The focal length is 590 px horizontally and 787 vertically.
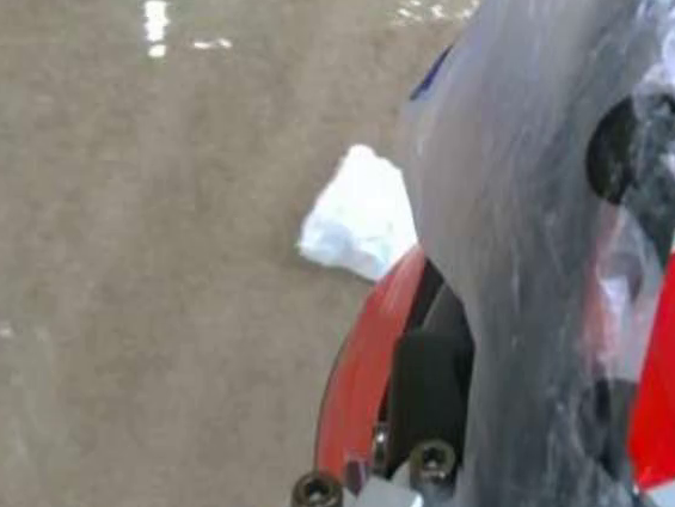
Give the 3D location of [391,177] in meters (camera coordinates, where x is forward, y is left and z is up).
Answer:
(0.504, -0.047, 0.048)

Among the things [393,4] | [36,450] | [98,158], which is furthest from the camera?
[393,4]

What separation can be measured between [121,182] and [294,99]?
14.5 centimetres

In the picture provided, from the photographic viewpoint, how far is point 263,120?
50.0 cm

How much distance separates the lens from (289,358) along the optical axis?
1.543 feet

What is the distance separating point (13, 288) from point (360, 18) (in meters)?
0.32

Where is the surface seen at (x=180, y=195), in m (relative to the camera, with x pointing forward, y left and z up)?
(0.470, 0.116, 0.032)

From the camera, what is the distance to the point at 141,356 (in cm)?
43.9

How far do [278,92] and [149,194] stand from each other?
0.12 metres

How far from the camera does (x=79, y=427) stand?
16.54 inches

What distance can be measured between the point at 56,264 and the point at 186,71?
0.483ft

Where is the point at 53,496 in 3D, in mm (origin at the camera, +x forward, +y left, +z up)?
(408, 187, -122)

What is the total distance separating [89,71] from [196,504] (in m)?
0.25

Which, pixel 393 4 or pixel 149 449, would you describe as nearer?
pixel 149 449

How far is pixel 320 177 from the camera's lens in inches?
19.88

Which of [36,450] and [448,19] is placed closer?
[36,450]

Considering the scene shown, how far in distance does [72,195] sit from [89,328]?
73 mm

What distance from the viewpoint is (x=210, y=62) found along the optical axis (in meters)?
0.50

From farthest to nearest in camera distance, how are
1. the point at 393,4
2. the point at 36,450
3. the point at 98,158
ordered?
the point at 393,4
the point at 98,158
the point at 36,450

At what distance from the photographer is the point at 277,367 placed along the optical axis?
466 mm

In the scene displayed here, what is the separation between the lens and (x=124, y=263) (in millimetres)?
450

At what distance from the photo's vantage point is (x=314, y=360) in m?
0.48
